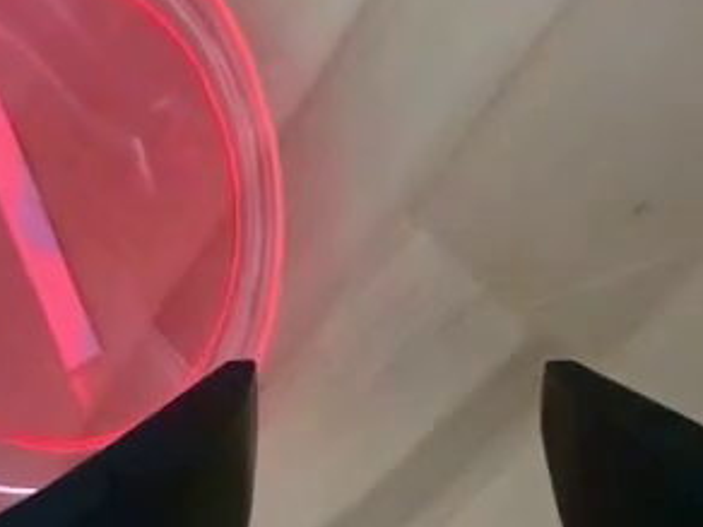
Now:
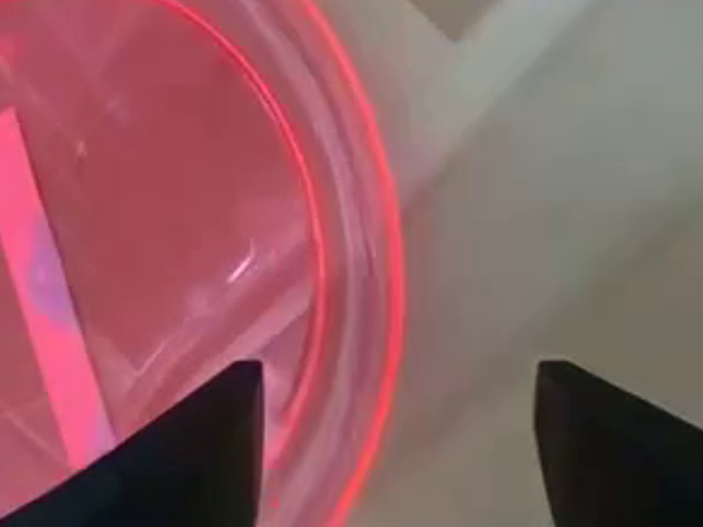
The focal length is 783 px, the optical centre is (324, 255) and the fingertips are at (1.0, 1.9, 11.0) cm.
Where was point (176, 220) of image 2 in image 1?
[123, 163]
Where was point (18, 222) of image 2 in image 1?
[9, 184]
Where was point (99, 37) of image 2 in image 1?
[48, 19]
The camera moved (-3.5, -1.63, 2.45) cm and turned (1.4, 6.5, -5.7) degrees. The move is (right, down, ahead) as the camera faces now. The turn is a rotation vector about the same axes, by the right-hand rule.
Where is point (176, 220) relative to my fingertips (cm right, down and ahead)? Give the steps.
In image 1: (123, 163)
Lens distortion: small
With the camera's turn undone = (123, 163) rotated by (-1.4, -6.5, 5.7) degrees = (36, 155)
Parallax in x = 36 - 176 = -140 px
Pixels from centre = 36 - 324 = -288 px
Depth = (focal length * move right - pixels from centre * move ahead) / parallax = (783 * (-3.5) - (-288) * 2.45) / (-140) = (-2740.5 - (-705.6)) / (-140) = -2034.9 / (-140) = 14.5 cm
Right of the camera = (x - centre x) * depth / focal length = (176 - 324) * 14.5 / 783 = -2.7 cm
Down from the camera = (y - centre y) * depth / focal length = (220 - 255) * 14.5 / 783 = -0.6 cm
Offset = (right, down, depth) - fingertips = (-2.7, -0.6, 14.5) - (1.0, 1.9, 11.0) = (-3.7, -2.5, 3.5) cm
Would closing now pinch that exact spot? no
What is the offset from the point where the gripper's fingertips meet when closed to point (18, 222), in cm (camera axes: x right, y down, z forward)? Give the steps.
In image 1: (9, 184)
Lens distortion: small
With the camera's turn undone = (9, 184) rotated by (-1.4, -6.5, 5.7) degrees = (-90, 163)
Parallax in x = -90 - 18 = -108 px
Pixels from centre = -90 - 324 = -414 px
Depth = (focal length * move right - pixels from centre * move ahead) / parallax = (783 * (-3.5) - (-414) * 2.45) / (-108) = (-2740.5 - (-1014.3)) / (-108) = -1726.2 / (-108) = 16.0 cm
Right of the camera = (x - centre x) * depth / focal length = (18 - 324) * 16.0 / 783 = -6.3 cm
Down from the camera = (y - centre y) * depth / focal length = (222 - 255) * 16.0 / 783 = -0.7 cm
Offset = (right, down, depth) - fingertips = (-6.3, -0.7, 16.0) - (1.0, 1.9, 11.0) = (-7.3, -2.6, 5.0) cm
Would closing now pinch that exact spot? no
